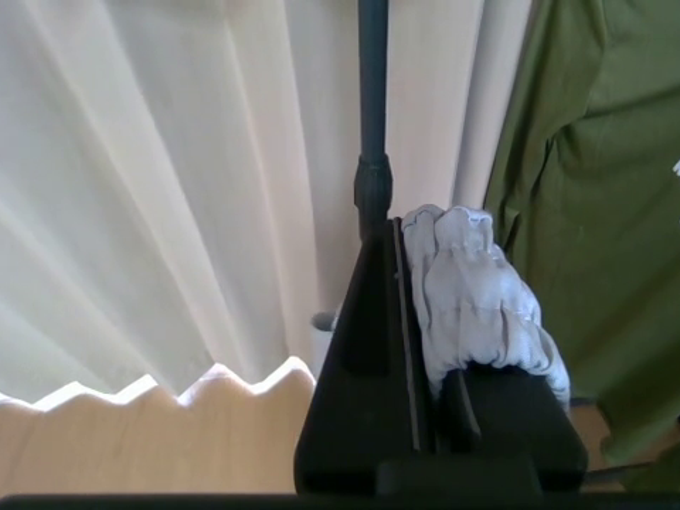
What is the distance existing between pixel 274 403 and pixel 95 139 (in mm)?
740

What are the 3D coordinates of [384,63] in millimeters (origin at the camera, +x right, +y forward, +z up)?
(31, 314, 131)

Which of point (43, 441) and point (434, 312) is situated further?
point (43, 441)

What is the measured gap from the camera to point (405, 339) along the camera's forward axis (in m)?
0.09

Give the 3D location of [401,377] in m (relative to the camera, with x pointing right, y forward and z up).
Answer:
(0.011, 0.084, -0.022)

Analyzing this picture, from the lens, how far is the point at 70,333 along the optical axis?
3.065 ft

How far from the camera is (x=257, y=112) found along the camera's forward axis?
24.41 inches

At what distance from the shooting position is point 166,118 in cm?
56.1

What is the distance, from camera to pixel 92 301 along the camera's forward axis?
834 mm

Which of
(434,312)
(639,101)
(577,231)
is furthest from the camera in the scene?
(577,231)

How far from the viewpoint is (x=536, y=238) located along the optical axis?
630 millimetres

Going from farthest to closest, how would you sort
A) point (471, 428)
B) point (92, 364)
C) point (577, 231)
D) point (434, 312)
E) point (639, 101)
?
1. point (92, 364)
2. point (577, 231)
3. point (639, 101)
4. point (434, 312)
5. point (471, 428)

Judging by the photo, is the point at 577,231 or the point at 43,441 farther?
the point at 43,441

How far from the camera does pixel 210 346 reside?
3.625 ft

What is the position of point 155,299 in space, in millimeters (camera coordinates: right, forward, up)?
(-351, 911, -85)

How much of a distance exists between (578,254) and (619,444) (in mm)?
255

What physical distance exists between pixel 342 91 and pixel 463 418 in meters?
0.55

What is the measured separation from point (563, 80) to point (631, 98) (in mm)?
79

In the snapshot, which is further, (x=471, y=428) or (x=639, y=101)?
(x=639, y=101)

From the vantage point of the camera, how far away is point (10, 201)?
647mm

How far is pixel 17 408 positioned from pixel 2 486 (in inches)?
7.04

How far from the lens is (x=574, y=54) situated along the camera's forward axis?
447 mm

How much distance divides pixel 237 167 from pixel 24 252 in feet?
1.17
